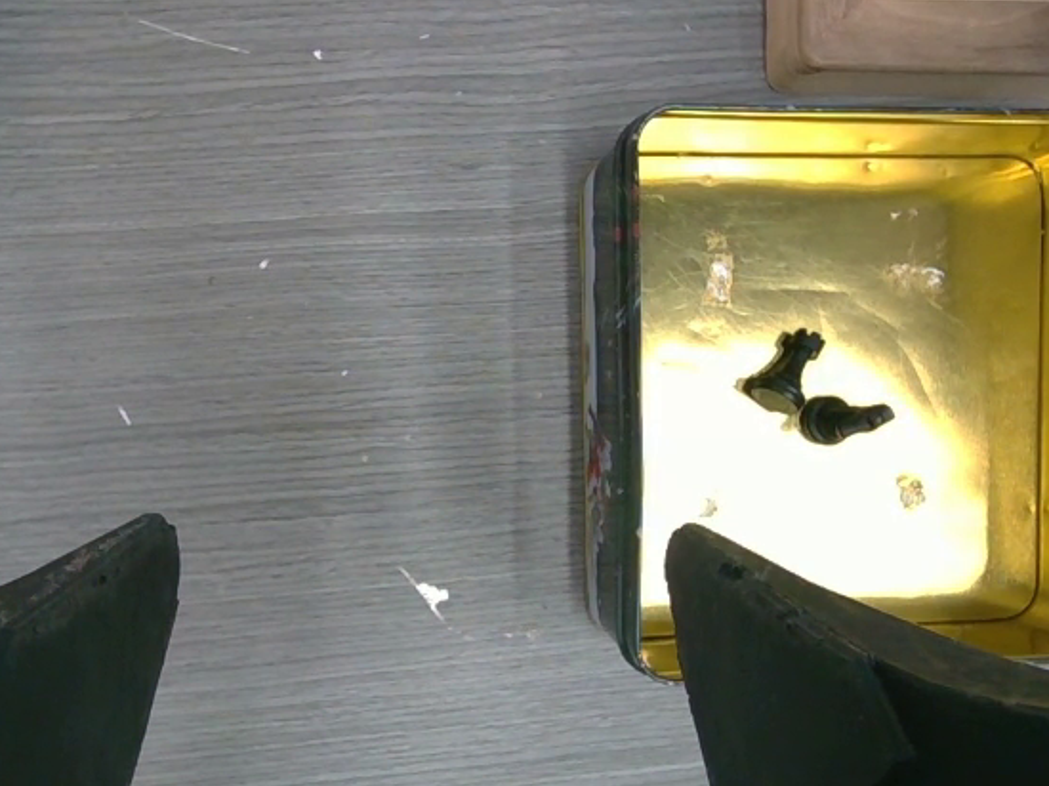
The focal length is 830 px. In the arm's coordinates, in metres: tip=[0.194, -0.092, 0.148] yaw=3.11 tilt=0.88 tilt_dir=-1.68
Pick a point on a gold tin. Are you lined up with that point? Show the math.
Gold tin: at (952, 237)
Where the gripper would land if lowered straight down: (386, 496)
Error right in the picture ≈ 0.203 m
Error up in the picture ≈ 0.092 m
Picture right, in the arm's axes = (cos(yaw), sin(yaw)) = (cos(3.11), sin(3.11)) = (-1.000, 0.032)
Picture up, in the arm's axes = (-sin(yaw), cos(yaw)) = (-0.032, -1.000)
Move = error right × picture right + error up × picture up = 0.203 × (-1.000, 0.032) + 0.092 × (-0.032, -1.000) = (-0.206, -0.086) m
New position = tip + move = (0.194, -0.092) + (-0.206, -0.086) = (-0.012, -0.178) m
Length of the move = √((-0.206)² + (-0.086)²) = 0.223 m
Lined up (within 0.02 m)? 0.223 ≥ 0.02, so no
